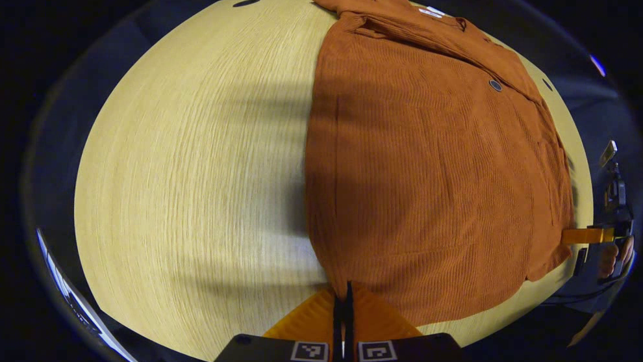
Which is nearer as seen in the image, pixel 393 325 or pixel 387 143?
pixel 393 325

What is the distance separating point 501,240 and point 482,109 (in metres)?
0.18

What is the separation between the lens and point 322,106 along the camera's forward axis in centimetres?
17.8

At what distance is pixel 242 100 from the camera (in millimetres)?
178

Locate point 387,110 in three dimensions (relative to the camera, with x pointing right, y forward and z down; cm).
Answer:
(5.9, 17.8, -7.7)

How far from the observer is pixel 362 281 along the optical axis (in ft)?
0.46

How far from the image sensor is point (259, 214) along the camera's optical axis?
15.6cm

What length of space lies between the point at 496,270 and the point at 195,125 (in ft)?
1.16

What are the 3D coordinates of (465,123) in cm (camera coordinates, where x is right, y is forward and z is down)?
(15.2, 17.9, -7.7)

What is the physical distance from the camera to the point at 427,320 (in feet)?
0.44

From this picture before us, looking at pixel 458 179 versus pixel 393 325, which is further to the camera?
pixel 458 179

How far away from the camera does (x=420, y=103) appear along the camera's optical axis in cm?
18.2

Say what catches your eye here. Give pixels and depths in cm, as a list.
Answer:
- wooden table (191, 160): 16.5 cm
- orange ribbed jacket (439, 160): 16.8 cm

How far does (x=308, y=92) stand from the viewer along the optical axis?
0.593 ft

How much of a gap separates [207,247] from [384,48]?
30.9 centimetres

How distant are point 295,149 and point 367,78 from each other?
114 millimetres

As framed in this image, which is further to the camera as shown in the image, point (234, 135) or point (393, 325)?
point (234, 135)

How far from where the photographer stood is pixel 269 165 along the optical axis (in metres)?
0.16
